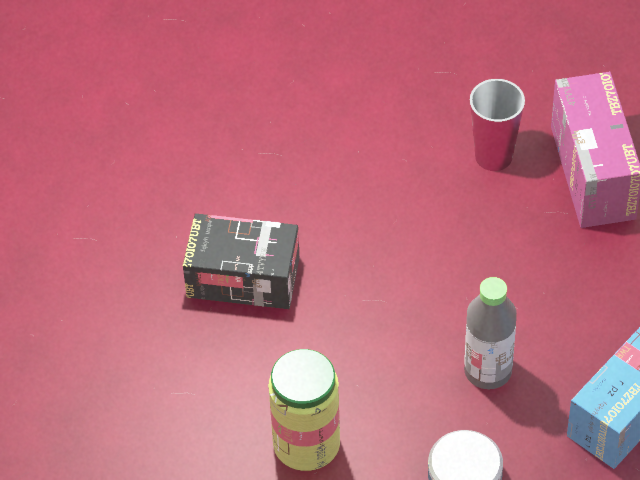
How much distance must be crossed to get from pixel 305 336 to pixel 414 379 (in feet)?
0.469

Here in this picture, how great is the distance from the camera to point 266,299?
2841mm

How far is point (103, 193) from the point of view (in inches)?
116.54

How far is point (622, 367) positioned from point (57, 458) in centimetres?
65.8

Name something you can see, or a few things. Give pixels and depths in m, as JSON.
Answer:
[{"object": "box", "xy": [596, 149], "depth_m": 2.863}, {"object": "jar", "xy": [304, 409], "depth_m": 2.613}]

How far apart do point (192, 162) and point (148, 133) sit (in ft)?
0.245

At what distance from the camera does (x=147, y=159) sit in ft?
9.810

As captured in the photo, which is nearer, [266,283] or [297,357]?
[297,357]

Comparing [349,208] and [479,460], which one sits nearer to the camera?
[479,460]

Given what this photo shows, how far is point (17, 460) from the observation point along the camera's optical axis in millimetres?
2737

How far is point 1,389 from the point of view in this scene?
279.5cm

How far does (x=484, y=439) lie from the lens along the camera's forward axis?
8.855 ft

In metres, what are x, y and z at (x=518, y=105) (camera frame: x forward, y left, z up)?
(2.911, -0.244, 0.165)

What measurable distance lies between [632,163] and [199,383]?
58.3cm

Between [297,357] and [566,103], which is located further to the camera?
[566,103]

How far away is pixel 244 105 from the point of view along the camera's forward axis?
9.966 feet

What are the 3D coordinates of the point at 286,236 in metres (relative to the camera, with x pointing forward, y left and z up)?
(2.831, 0.040, 0.004)

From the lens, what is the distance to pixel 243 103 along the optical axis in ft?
9.973
